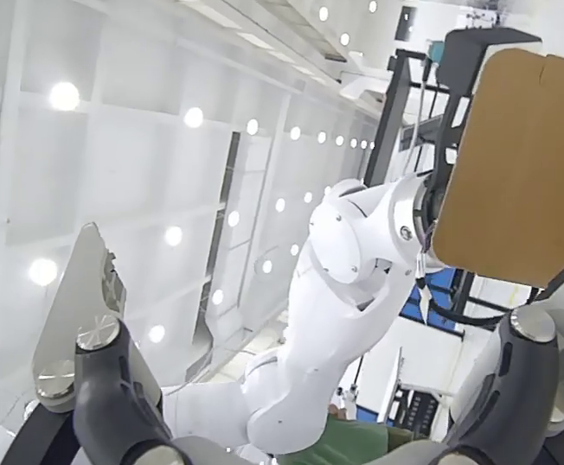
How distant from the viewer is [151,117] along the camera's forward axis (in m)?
4.175

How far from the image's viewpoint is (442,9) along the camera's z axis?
14.351 feet

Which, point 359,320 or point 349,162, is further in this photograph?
point 349,162

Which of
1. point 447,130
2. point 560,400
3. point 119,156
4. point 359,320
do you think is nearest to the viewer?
point 560,400

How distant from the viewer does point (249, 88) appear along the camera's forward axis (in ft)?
16.642

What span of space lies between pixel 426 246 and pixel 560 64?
160 millimetres

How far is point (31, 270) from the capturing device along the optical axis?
3690 millimetres

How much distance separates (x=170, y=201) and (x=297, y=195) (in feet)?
6.619

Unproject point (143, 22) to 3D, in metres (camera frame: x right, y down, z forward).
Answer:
(-1.364, -1.957, 3.850)

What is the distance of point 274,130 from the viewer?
557.8 cm

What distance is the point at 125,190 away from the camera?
4161 millimetres

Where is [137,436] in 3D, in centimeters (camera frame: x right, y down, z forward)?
(-2.4, 3.3, 7.3)

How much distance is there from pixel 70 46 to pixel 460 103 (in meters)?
3.965

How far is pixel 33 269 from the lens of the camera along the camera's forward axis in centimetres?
370.1

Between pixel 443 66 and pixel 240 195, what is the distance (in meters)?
5.150

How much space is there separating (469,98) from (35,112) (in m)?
3.867

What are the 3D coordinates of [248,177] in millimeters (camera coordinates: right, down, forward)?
(-531, -686, 5367)

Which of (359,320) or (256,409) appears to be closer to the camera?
(359,320)

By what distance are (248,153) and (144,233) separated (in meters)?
1.596

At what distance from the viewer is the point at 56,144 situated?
3.559 m

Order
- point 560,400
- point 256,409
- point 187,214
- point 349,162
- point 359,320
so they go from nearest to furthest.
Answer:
point 560,400, point 359,320, point 256,409, point 187,214, point 349,162

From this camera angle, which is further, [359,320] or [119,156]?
[119,156]

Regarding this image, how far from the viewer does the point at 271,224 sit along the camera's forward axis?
5815mm
